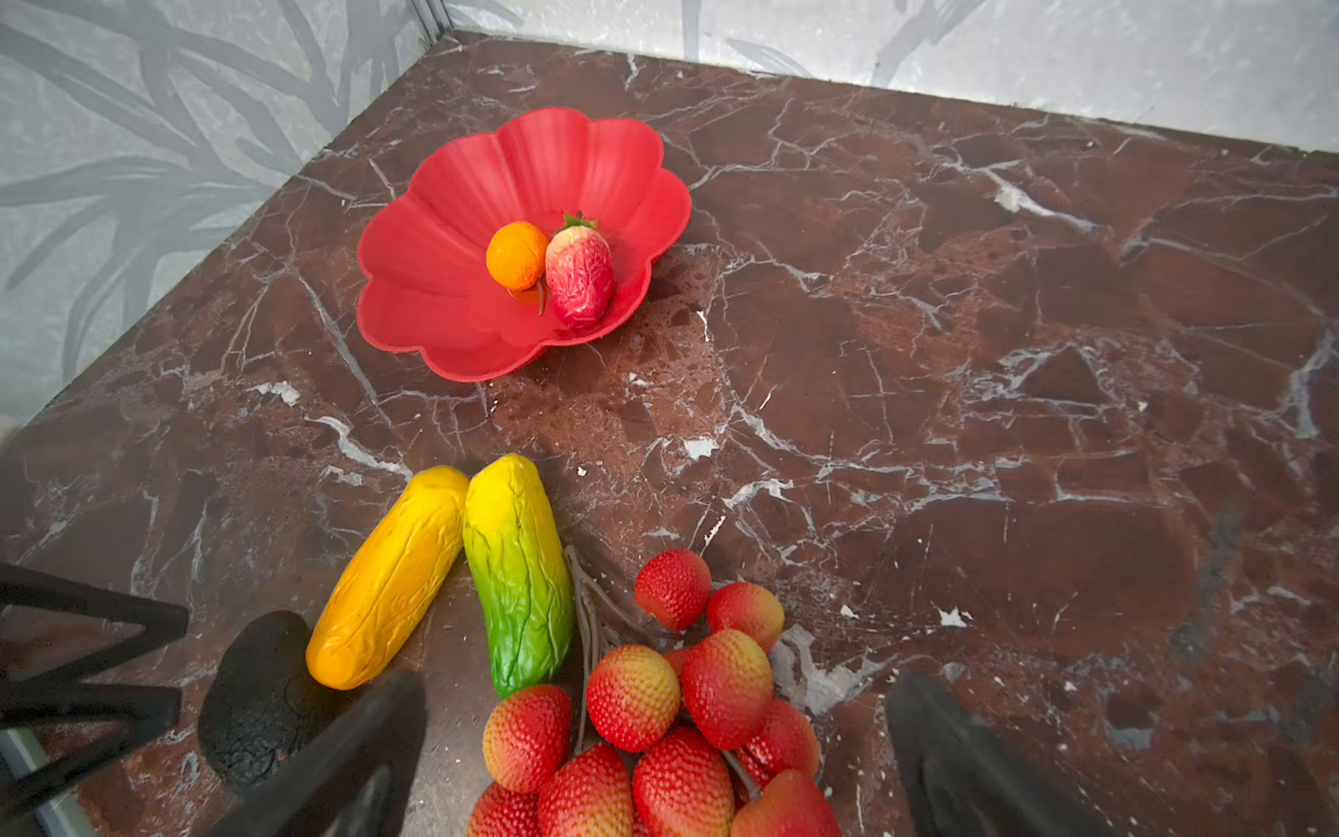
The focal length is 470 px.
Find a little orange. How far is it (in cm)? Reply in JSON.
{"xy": [518, 242], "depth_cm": 34.8}
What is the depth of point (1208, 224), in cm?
31.5
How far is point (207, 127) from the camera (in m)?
0.52
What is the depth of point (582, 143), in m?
0.40
